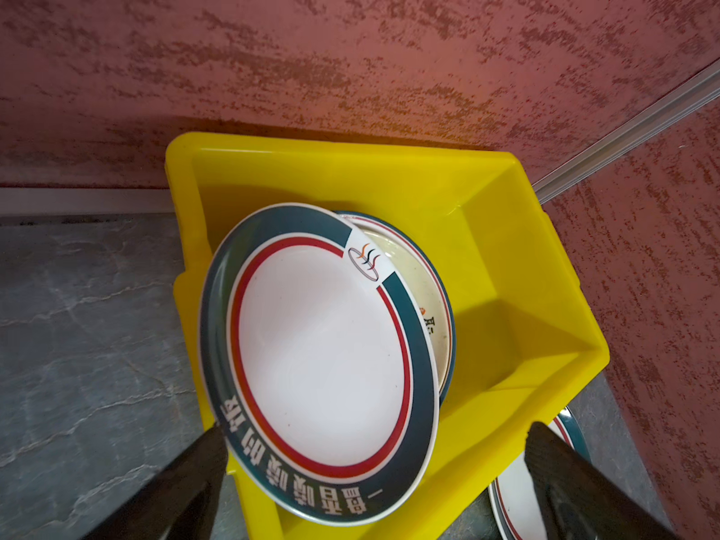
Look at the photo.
Which is farther away in this picture, the point at (x=698, y=146) or the top teal-rimmed plate at pixel (x=321, y=360)? point at (x=698, y=146)
If I'm looking through this camera, how far away is the point at (x=62, y=137)? Measure in centimetres. 20.8
What distance is the point at (x=416, y=230) from the camera at? Measure in centimetres. 36.8
What's the z-distance of the point at (x=557, y=60) from the camera? Measure in centimetres. 26.6
depth from camera for the point at (x=677, y=337)
Measure in centimetres. 44.8
What's the depth of the point at (x=425, y=201) in this frame? Measure in centimetres. 36.5
what depth is the point at (x=74, y=89) at
Measure in centimetres. 18.1
